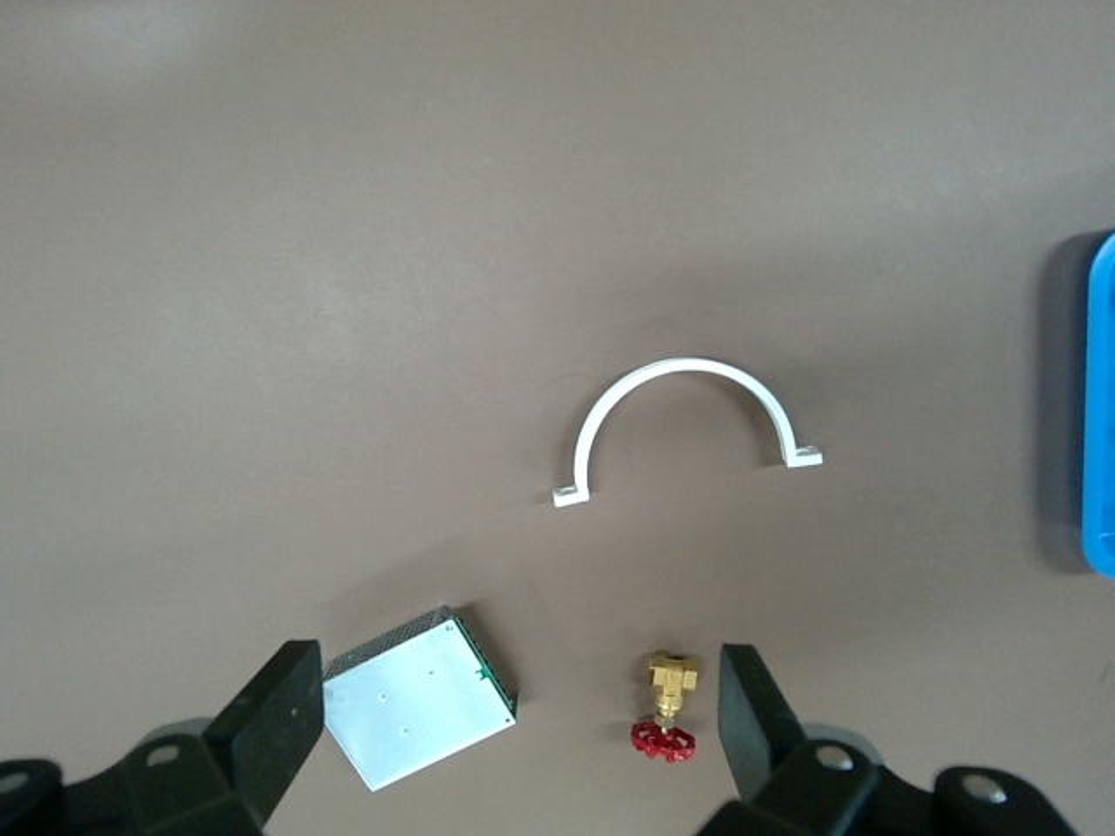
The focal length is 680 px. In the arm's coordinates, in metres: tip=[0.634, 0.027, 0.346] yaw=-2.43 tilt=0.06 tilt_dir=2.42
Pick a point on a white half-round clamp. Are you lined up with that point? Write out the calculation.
White half-round clamp: at (798, 457)
Where the gripper would land: (545, 440)
Gap right in the image ≈ 0.184 m
Gap up in the image ≈ -0.012 m
Image right, in the arm's axes = (cos(yaw), sin(yaw)) = (cos(-2.43), sin(-2.43)) = (-0.757, -0.653)
Image up, in the arm's axes = (-sin(yaw), cos(yaw)) = (0.653, -0.757)
Move = gap right × image right + gap up × image up = 0.184 × (-0.757, -0.653) + (-0.012) × (0.653, -0.757) = (-0.147, -0.111) m
New position = tip + move = (0.634, 0.027) + (-0.147, -0.111) = (0.487, -0.084) m
Length of the move = √((-0.147)² + (-0.111)²) = 0.184 m
Lined up (within 0.02 m)? 0.184 ≥ 0.02, so no
